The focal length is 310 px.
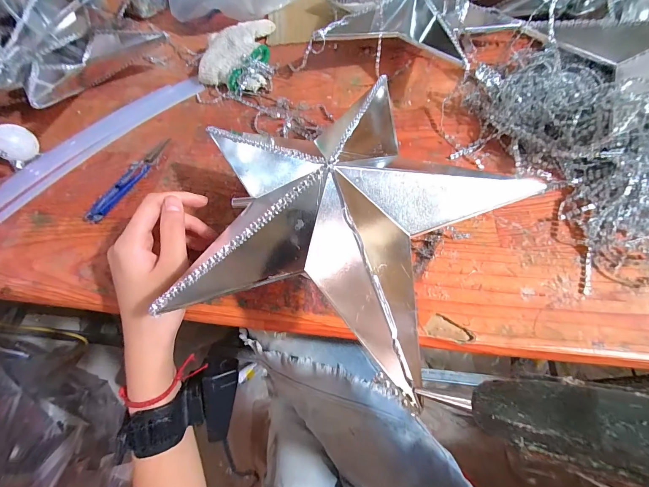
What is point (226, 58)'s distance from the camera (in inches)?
15.29

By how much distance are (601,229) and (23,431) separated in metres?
0.841

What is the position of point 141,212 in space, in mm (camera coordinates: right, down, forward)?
(-139, -23, 235)

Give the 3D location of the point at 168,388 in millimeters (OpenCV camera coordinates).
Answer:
(-126, 117, 250)

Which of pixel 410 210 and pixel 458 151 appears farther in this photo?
pixel 458 151

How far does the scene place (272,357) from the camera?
14.06 inches

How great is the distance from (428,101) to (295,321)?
301mm

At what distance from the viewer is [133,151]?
0.357 metres

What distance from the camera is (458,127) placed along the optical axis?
0.348 meters

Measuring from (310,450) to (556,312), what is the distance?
298 mm

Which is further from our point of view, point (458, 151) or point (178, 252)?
point (458, 151)

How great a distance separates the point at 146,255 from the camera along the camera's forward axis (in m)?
0.230

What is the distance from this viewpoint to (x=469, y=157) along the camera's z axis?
323 millimetres

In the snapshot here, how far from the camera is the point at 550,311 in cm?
24.5

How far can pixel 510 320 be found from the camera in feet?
0.799

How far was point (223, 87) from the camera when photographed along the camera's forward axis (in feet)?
1.275

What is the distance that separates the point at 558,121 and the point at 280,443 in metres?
0.456

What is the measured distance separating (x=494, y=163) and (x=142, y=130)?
404mm

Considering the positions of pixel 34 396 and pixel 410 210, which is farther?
pixel 34 396

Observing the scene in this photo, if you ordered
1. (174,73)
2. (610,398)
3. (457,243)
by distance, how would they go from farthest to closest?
(174,73) → (457,243) → (610,398)

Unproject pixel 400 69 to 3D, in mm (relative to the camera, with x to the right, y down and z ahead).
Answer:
(98, -225, 399)

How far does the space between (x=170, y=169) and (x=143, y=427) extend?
247mm

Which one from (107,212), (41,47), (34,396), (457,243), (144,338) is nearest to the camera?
(144,338)
